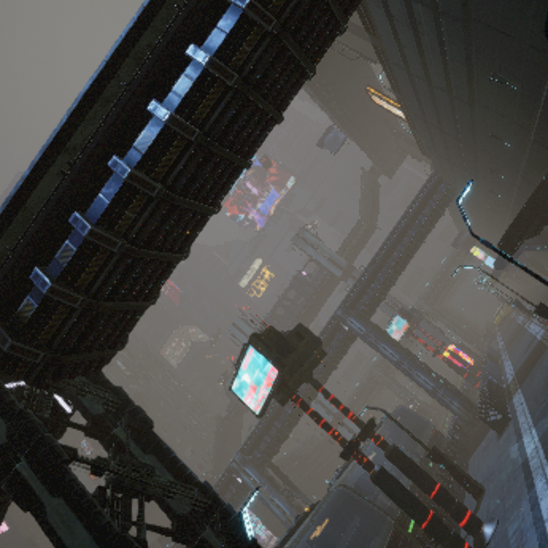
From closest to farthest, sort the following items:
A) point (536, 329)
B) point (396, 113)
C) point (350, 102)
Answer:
1. point (396, 113)
2. point (536, 329)
3. point (350, 102)

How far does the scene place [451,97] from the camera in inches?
703

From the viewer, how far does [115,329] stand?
40.3ft

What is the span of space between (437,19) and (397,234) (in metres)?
25.4

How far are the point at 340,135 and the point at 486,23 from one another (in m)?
41.8

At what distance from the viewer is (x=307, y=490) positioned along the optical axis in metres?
71.9

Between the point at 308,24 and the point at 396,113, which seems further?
the point at 396,113

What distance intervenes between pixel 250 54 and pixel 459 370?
39.2 m

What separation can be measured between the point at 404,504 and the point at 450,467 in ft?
23.1

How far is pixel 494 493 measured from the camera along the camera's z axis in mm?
20205

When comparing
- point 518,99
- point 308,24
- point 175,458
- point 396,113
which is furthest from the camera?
point 396,113

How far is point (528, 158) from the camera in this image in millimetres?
18476

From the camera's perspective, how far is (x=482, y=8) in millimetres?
10734

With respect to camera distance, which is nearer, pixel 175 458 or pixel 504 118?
pixel 175 458

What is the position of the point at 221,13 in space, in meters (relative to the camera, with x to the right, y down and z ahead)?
(-1.07, -5.25, 9.58)

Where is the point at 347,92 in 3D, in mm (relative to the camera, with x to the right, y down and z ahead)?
(6432, -16095, 42414)

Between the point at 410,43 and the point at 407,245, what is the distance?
23464mm

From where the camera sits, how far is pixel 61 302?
1080cm

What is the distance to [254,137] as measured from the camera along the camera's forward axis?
1153 centimetres

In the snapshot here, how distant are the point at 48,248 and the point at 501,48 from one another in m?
11.7

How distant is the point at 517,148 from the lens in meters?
19.0

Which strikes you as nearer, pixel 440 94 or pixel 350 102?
pixel 440 94

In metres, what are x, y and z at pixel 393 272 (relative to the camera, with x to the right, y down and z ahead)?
(8.93, -0.35, 37.76)
